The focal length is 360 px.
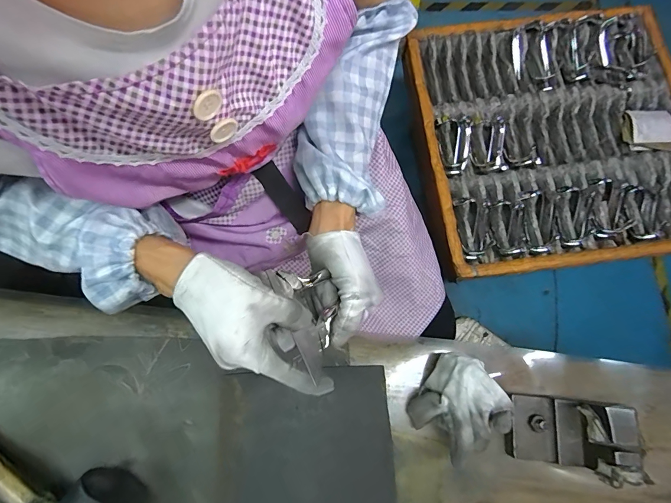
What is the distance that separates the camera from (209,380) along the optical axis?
40.7 cm

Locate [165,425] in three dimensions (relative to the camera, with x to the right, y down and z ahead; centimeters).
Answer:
(-18.3, 18.7, 38.9)

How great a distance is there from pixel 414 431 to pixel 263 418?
0.531 feet

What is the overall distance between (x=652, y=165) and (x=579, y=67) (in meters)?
0.263

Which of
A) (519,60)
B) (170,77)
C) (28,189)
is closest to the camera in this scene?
(170,77)

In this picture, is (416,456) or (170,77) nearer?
(170,77)

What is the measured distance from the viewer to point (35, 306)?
0.420 meters

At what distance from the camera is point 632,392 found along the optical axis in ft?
1.308

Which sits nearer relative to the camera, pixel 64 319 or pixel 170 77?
pixel 170 77

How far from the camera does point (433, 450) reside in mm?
386

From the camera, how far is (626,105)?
779 mm

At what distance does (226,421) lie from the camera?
388 millimetres

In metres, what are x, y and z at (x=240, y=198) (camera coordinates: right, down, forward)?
(-0.099, -0.055, 0.377)

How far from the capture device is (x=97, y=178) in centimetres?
25.0

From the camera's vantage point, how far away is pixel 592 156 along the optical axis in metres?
0.759

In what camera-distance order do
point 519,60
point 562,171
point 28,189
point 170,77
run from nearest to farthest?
1. point 170,77
2. point 28,189
3. point 562,171
4. point 519,60

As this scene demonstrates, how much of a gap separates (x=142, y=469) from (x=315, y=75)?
41.6 cm

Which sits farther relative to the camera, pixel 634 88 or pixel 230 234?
pixel 634 88

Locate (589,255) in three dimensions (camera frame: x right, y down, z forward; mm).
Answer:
(484, 7, 692)

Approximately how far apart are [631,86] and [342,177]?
0.809 metres

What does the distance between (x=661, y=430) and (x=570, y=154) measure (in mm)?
570

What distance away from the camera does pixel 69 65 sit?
190 mm

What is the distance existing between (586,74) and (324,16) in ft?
2.743
